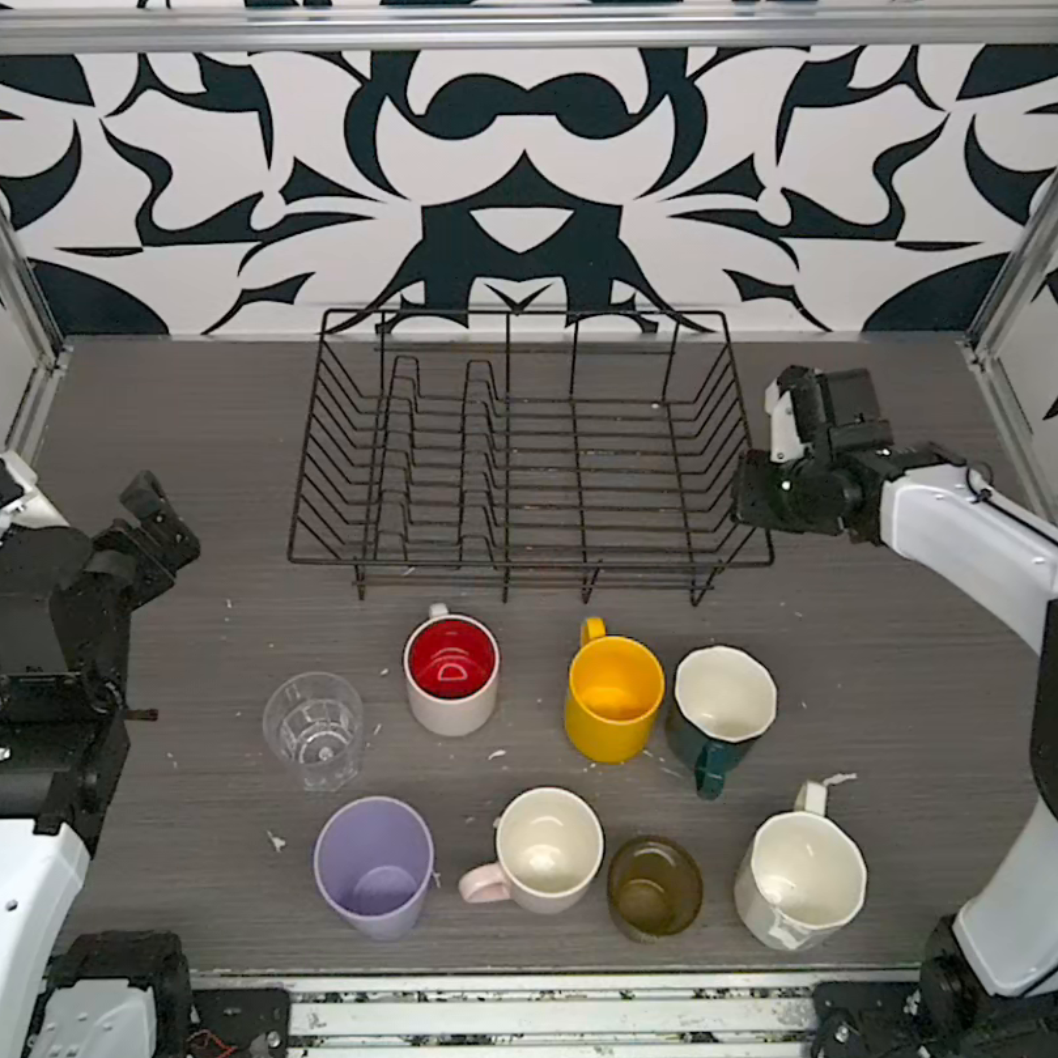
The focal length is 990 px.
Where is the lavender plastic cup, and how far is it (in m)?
(374, 867), 0.834 m
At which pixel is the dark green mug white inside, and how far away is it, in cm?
(727, 693), 85.4 cm
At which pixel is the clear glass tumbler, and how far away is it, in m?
(313, 726), 0.910 m
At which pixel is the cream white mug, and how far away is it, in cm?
(804, 874), 83.2 cm
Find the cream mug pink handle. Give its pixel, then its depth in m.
(548, 842), 0.838 m
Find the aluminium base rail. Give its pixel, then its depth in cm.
(345, 1045), 76.4 cm
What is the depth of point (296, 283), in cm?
122.6
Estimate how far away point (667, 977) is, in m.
0.786
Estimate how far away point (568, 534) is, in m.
1.041
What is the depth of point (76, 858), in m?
0.527
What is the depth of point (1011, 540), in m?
0.582
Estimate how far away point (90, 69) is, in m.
1.007
